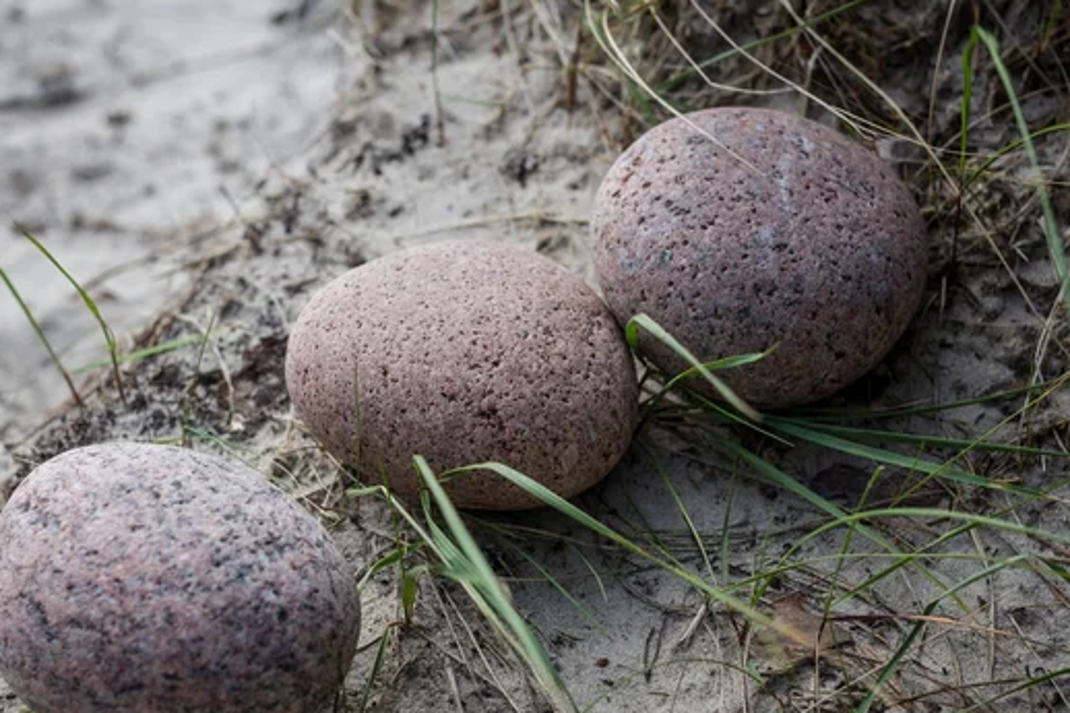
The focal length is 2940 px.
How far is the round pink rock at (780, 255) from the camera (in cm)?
87.7
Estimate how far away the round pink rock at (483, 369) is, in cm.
86.9
